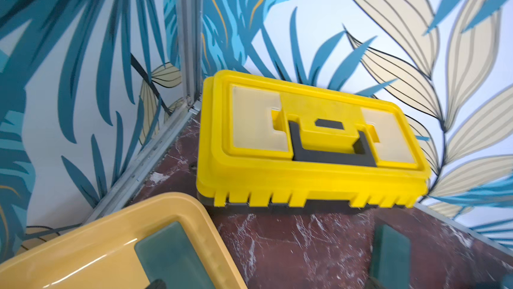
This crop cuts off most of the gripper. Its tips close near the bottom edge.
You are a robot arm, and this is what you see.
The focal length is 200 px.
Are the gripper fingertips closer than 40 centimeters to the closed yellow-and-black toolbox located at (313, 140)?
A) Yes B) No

A

